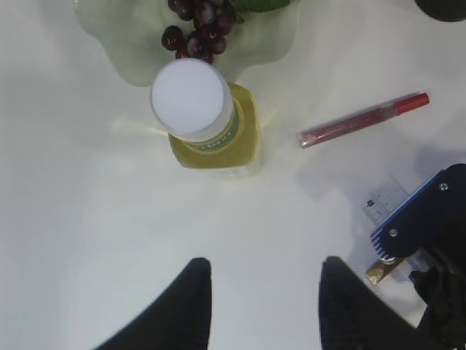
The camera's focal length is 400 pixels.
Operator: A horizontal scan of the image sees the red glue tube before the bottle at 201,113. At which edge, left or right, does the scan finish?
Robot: Left.
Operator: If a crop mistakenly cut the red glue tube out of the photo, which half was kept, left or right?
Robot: Left.
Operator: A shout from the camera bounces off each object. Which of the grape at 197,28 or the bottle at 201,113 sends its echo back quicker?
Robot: The bottle.
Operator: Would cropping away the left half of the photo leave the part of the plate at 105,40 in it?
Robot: No.
